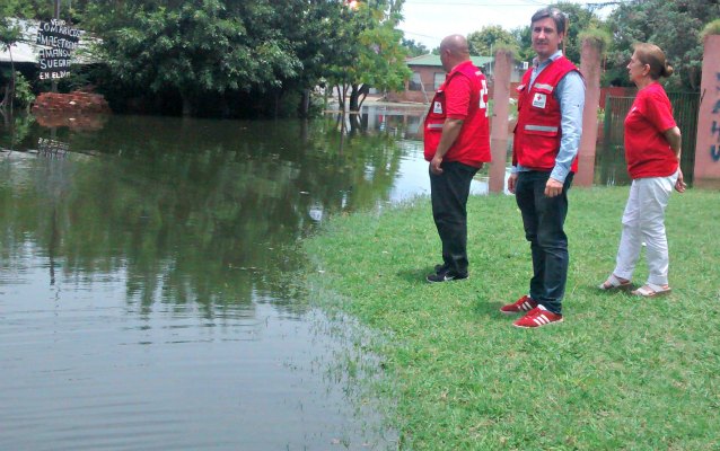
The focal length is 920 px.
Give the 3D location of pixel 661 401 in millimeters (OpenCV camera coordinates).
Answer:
(1453, 850, 4406)

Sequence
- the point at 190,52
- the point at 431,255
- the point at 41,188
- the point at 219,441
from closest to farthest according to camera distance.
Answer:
the point at 219,441
the point at 431,255
the point at 41,188
the point at 190,52

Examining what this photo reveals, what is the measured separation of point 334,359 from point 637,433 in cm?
199

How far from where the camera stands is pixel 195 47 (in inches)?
1213

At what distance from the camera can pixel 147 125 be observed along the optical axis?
89.4 ft

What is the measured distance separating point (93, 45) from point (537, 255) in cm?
3094

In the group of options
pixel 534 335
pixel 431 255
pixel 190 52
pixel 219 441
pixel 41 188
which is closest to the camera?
pixel 219 441

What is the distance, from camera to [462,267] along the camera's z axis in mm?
7246

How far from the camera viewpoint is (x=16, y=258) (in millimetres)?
7949

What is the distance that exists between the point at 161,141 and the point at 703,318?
56.4 feet

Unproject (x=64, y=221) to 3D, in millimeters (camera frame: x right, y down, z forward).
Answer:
(-3179, -43, 9859)

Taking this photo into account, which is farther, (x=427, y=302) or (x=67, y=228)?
(x=67, y=228)

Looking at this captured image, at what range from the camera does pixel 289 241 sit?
9430 millimetres

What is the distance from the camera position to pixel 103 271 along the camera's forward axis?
302 inches

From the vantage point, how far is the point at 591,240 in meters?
8.88

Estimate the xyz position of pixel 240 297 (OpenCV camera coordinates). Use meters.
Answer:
(-0.91, 0.55, 7.02)

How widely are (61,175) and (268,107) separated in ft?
81.9

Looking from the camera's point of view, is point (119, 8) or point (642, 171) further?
point (119, 8)

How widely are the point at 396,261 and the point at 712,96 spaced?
10955mm

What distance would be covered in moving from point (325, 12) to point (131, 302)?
29180 millimetres

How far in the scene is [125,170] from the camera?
1475cm

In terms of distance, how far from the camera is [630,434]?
4.05m

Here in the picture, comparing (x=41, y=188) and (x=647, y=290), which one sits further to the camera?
(x=41, y=188)
